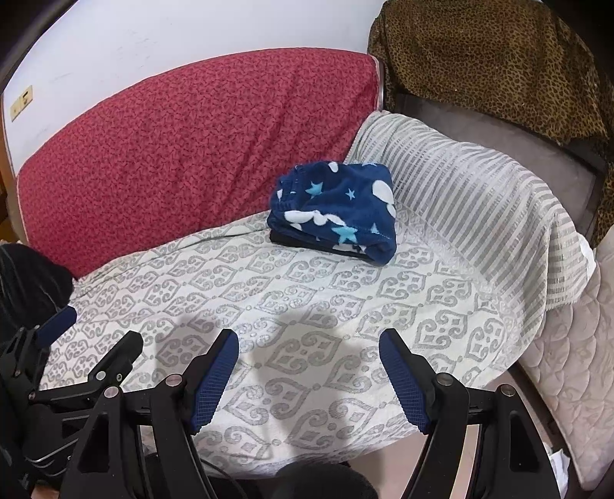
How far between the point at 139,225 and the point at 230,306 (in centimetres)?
36.8

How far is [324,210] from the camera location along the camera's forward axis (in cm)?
39.7

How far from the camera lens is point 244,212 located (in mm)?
636

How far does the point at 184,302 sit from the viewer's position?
44.8 cm

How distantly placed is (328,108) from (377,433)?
752 mm

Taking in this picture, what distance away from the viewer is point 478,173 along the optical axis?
42.8 centimetres

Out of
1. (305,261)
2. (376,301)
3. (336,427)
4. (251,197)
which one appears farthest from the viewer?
(251,197)

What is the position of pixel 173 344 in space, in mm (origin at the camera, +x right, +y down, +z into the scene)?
(-252, 174, 371)

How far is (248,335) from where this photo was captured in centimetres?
37.7

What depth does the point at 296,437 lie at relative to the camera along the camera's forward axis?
0.803 feet

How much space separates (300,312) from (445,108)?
0.876 m

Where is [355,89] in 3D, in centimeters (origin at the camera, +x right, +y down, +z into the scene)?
(14.6, -49.6, 60.4)

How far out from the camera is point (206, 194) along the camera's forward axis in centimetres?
56.9

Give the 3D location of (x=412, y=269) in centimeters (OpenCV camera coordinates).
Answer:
(21.5, 3.9, 45.1)

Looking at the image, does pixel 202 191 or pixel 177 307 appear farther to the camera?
pixel 202 191

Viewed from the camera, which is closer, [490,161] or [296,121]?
[490,161]

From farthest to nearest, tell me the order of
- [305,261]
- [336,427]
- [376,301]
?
[305,261]
[376,301]
[336,427]

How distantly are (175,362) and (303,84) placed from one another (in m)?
0.721

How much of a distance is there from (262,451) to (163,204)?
583 mm

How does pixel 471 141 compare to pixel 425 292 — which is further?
pixel 471 141

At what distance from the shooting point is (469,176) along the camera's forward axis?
17.43 inches

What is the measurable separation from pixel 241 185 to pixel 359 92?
1.513 ft

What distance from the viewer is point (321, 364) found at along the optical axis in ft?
1.065
